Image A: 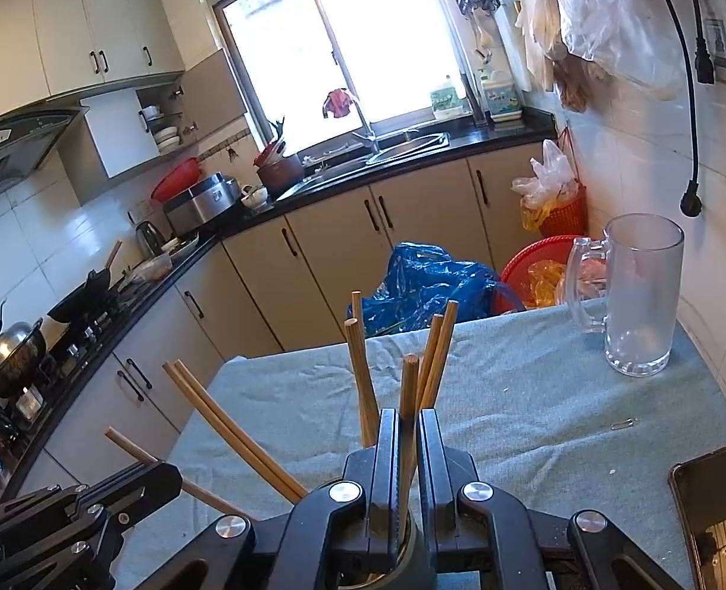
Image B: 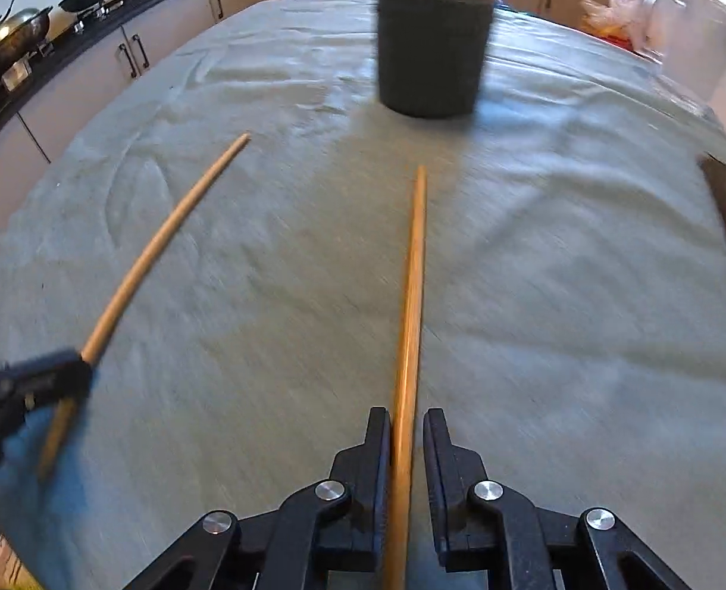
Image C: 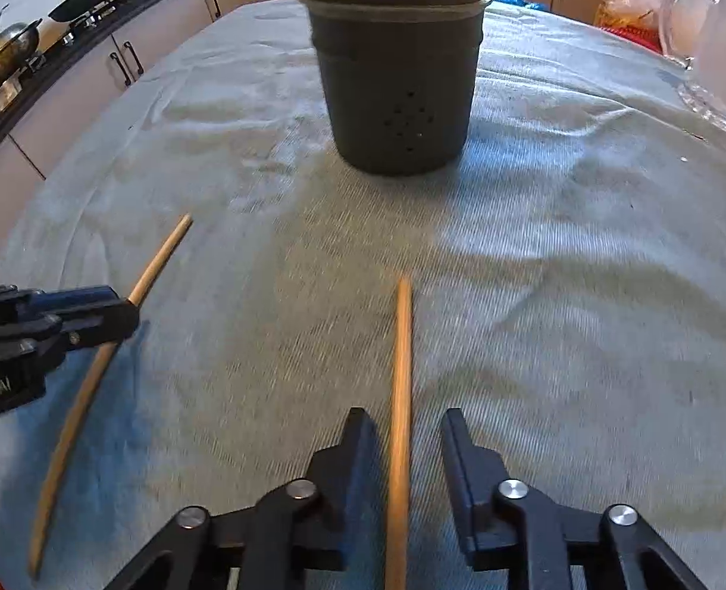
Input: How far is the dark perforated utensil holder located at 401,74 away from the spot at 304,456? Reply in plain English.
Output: approx 0.5 ft
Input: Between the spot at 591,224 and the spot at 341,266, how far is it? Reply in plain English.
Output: About 0.4 ft.
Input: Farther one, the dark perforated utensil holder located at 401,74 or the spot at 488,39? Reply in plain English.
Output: The spot at 488,39, by depth.
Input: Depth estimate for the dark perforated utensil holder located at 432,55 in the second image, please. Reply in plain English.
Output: 0.6 ft from the camera.
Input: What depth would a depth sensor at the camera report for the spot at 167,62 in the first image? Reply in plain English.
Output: That's 4.9 ft.
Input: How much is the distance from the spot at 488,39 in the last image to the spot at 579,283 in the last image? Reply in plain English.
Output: It comes to 0.8 ft.
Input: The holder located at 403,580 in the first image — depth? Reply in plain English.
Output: Somewhere near 0.6 ft.
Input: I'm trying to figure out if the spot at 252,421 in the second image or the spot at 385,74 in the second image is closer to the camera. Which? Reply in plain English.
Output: That's the spot at 252,421 in the second image.
